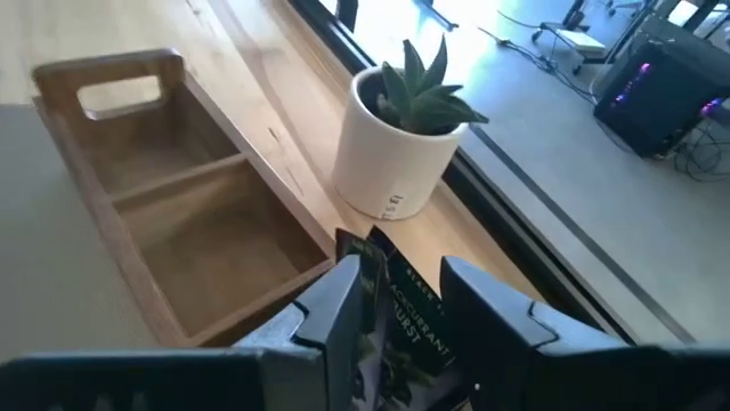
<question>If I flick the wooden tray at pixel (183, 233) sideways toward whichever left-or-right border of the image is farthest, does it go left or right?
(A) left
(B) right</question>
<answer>B</answer>
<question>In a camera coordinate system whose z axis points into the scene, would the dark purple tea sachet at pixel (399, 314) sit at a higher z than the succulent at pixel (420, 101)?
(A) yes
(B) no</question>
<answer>B</answer>
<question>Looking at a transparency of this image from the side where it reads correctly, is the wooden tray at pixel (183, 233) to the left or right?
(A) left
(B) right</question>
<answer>A</answer>
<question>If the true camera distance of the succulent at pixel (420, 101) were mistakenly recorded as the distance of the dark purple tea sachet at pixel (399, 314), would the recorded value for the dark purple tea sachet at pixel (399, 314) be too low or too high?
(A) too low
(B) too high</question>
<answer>B</answer>
